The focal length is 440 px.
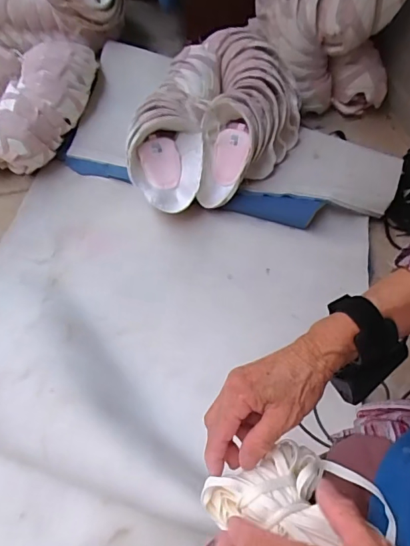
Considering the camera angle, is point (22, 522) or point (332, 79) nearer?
point (22, 522)

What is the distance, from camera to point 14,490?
2.249ft

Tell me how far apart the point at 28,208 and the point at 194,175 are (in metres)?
0.404

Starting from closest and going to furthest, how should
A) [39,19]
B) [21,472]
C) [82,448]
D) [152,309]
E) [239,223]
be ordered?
[82,448] → [21,472] → [152,309] → [239,223] → [39,19]

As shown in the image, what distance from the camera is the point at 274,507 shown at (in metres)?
0.301

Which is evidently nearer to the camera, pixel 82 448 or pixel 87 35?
pixel 82 448

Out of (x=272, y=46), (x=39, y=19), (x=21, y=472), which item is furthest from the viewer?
(x=39, y=19)

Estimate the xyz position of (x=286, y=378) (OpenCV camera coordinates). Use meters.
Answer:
(0.064, 0.083, 0.333)

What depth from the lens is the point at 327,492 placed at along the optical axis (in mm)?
274

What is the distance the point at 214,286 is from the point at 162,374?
0.744 ft

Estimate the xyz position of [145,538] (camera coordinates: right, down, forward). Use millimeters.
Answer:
(-90, 400, 618)

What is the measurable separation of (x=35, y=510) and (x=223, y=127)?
0.848 m

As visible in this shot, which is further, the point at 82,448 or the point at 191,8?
the point at 191,8

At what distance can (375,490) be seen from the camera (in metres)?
0.317

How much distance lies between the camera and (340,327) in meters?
0.345

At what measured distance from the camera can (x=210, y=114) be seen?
1.020 m

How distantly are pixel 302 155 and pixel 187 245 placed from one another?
361 mm

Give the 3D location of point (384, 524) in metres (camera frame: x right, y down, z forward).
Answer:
(0.137, 0.192, 0.308)

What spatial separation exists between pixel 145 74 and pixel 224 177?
416 millimetres

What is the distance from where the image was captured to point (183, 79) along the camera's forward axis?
42.24 inches

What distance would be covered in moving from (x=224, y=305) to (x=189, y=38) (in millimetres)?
1054

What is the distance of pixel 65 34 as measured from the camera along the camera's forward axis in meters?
1.383

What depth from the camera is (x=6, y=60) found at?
1.194m
